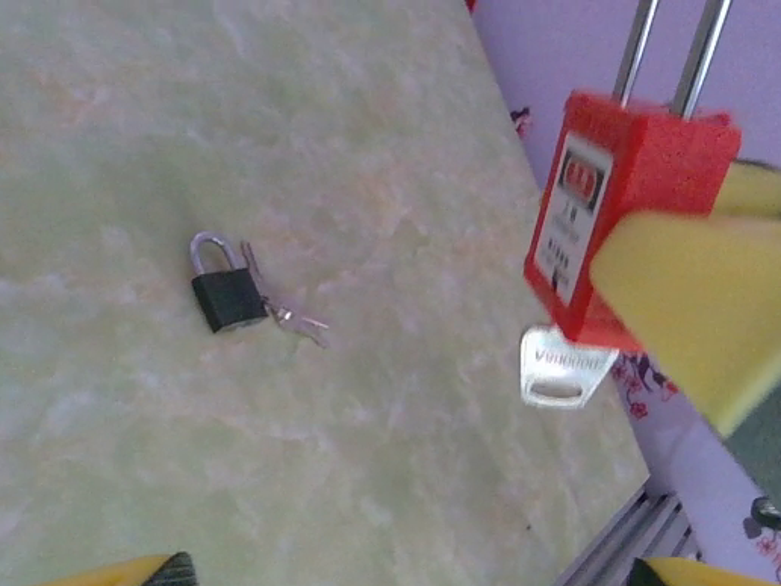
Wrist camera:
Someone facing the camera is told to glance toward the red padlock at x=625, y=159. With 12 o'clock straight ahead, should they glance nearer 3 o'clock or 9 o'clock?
9 o'clock

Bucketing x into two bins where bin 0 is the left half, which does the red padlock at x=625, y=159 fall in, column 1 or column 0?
column 1

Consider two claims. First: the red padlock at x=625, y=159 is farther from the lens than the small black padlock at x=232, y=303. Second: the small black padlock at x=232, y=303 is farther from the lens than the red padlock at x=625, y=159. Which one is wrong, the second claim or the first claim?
the first claim

